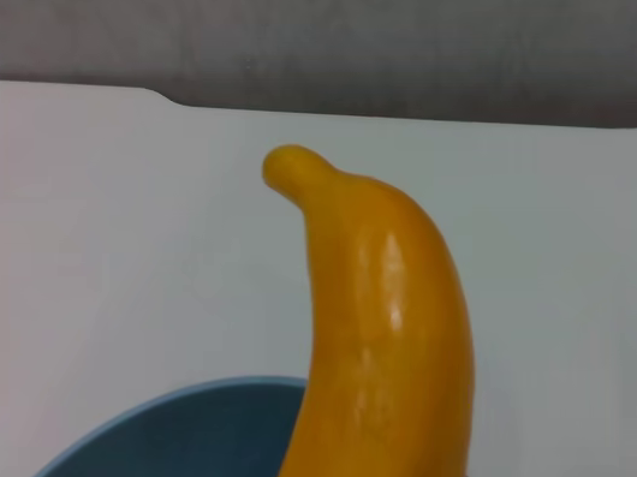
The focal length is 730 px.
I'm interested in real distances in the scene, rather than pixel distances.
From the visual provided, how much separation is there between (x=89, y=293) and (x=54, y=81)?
314 millimetres

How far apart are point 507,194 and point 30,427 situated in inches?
10.72

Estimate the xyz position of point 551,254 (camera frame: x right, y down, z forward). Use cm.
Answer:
(11.8, 0.8, 36.8)

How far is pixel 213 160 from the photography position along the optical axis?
48.4cm

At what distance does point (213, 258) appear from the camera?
0.403 m

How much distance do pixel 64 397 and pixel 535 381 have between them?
210 mm

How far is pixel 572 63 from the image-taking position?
46.0 centimetres

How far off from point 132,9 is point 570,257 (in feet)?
1.237

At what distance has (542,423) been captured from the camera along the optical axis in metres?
0.292

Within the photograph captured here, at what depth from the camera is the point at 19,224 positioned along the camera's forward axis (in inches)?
17.92

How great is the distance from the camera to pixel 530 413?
11.68 inches

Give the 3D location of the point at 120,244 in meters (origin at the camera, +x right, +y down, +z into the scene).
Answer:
(-0.114, 0.003, 0.424)

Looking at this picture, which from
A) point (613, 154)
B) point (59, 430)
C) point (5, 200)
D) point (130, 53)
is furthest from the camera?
point (130, 53)

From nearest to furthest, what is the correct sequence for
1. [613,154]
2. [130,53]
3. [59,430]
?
1. [59,430]
2. [613,154]
3. [130,53]

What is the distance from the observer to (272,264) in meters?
0.391

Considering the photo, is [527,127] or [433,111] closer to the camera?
[527,127]

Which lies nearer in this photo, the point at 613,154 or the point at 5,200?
the point at 613,154

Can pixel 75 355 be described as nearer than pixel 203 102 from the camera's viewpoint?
Yes

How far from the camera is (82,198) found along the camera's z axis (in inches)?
18.45

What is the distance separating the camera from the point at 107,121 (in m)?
0.548

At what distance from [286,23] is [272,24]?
0.012 meters

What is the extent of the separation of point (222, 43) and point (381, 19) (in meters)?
0.128

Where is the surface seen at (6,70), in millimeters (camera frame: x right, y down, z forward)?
(-274, -148, 650)
